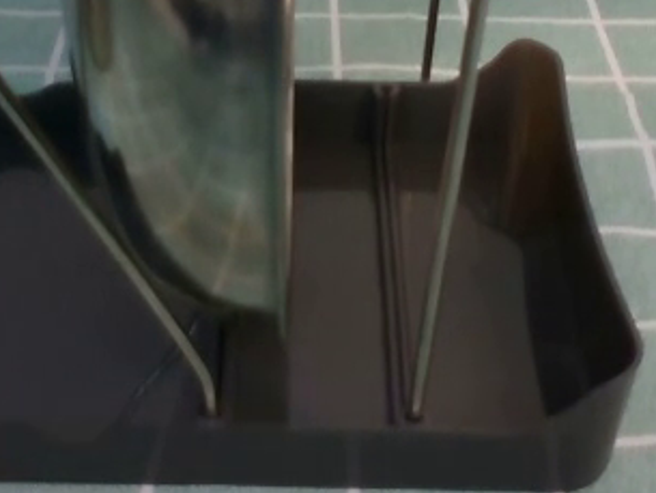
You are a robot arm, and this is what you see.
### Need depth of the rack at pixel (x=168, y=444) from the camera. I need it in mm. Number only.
319

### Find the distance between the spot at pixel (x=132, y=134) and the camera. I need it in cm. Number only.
24.8

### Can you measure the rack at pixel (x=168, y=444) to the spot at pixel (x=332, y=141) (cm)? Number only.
14.3

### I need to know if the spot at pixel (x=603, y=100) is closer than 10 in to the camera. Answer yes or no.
No

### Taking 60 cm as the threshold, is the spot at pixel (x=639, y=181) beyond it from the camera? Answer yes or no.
No

